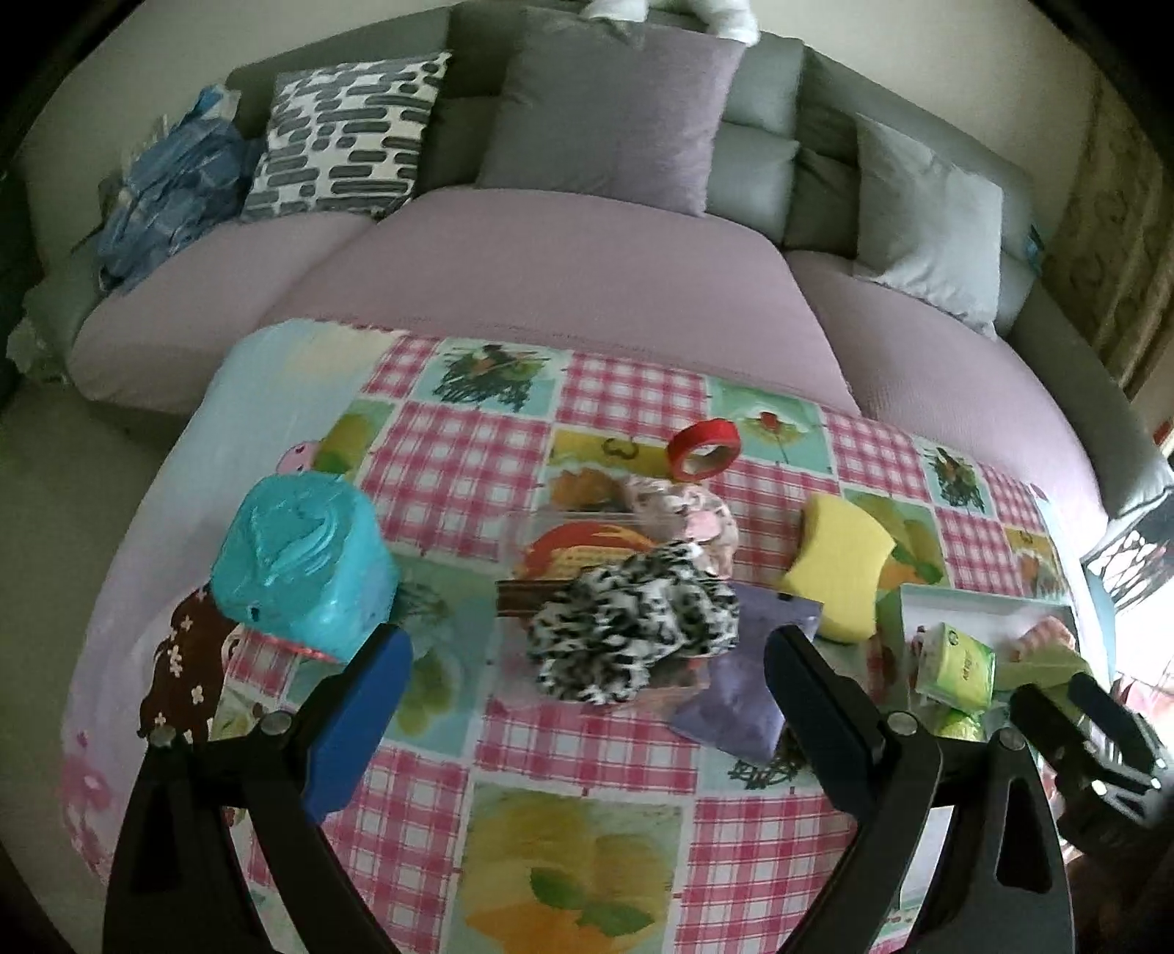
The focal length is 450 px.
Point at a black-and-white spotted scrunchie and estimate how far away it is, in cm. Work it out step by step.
Position in the image: (596, 641)
Edges: (600, 567), (651, 666)
Span in the image = sqrt((651 - 600)**2 + (666 - 567)**2) = 111 px
Physical span ~ 4.2 cm
Distance = focal length * physical span / span in the image = 450 * 4.2 / 111 = 17.0 cm
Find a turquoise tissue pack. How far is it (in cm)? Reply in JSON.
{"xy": [303, 571], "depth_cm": 16.9}
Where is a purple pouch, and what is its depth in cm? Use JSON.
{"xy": [735, 717], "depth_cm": 21.8}
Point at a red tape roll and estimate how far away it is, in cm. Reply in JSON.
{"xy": [719, 432], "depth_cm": 28.7}
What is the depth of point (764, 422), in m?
0.369
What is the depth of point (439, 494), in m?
0.296
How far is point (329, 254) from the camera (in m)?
0.552
